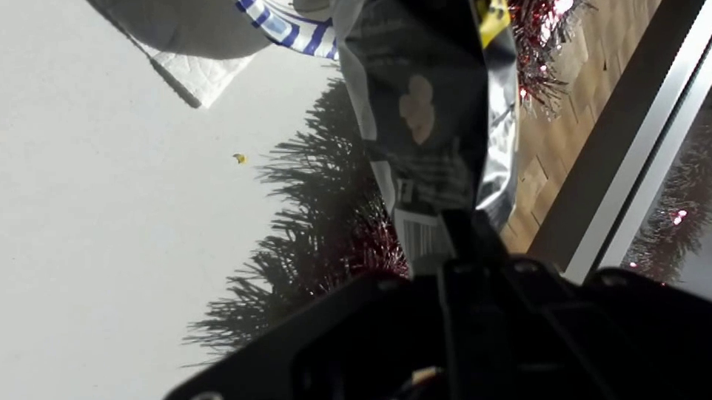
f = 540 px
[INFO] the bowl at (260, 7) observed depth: 10.6 inches
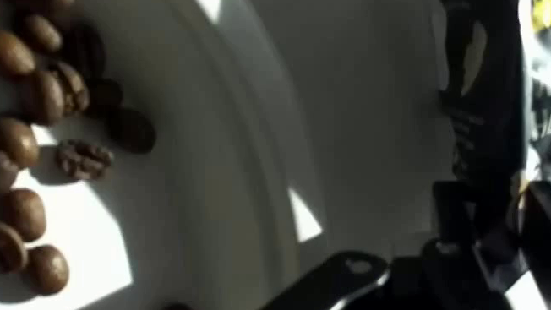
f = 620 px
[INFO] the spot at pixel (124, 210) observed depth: 5.2 inches
